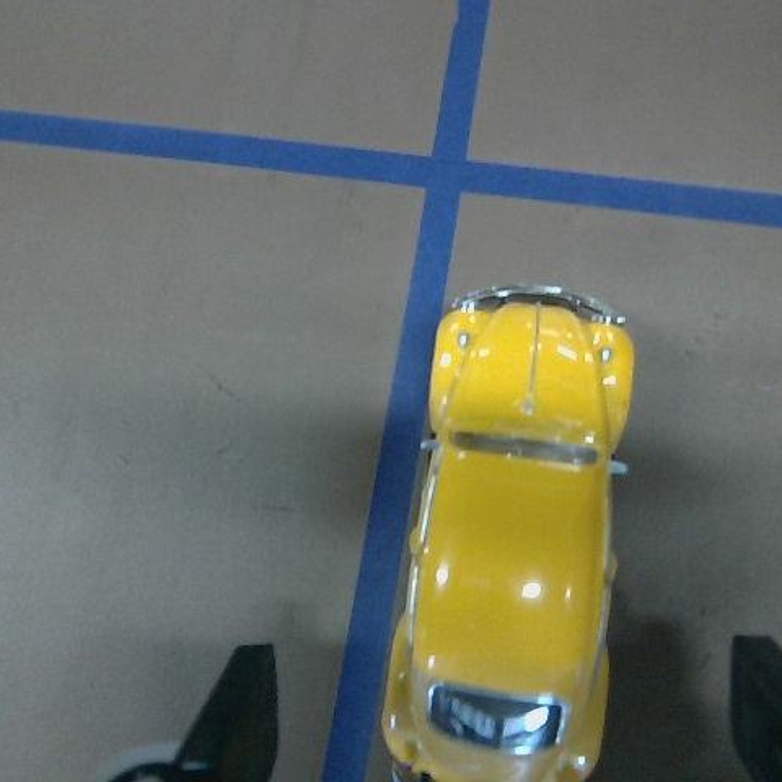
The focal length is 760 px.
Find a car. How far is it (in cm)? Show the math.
Position in the image: (497, 663)
Edge pixels: (413, 528), (611, 544)
Size in the image = sqrt((611 - 413)^2 + (544 - 528)^2) = 199 px
Physical size: about 3.9 cm
Distance from the camera = focal length * physical size / size in the image = 760 * 3.9 / 199 = 14.9 cm
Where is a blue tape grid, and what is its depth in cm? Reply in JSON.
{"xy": [443, 171], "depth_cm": 21.9}
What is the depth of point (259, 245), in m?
0.217
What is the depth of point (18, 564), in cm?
19.9
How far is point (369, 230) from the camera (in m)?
0.216
